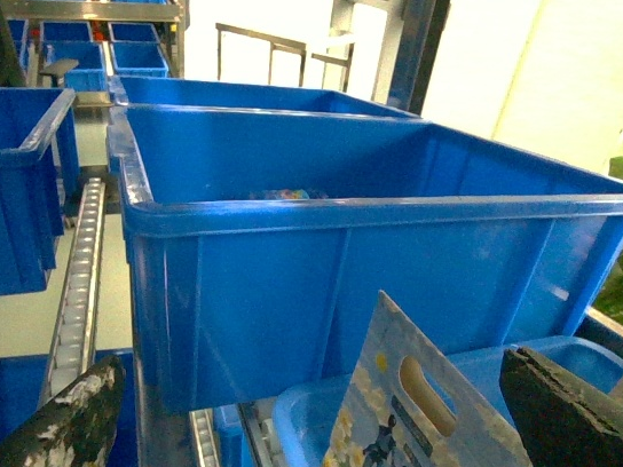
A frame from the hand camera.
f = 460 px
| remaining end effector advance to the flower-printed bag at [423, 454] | 7.1 cm |
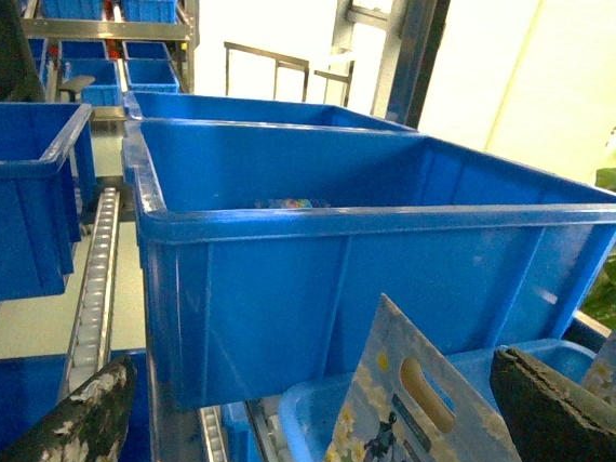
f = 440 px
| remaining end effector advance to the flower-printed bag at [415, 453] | 7.3 cm |
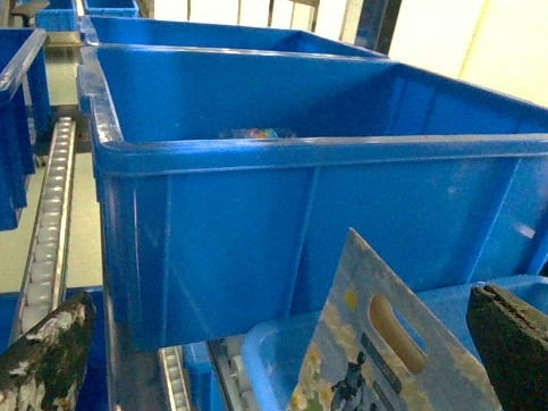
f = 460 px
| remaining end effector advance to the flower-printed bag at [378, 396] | 7.6 cm |
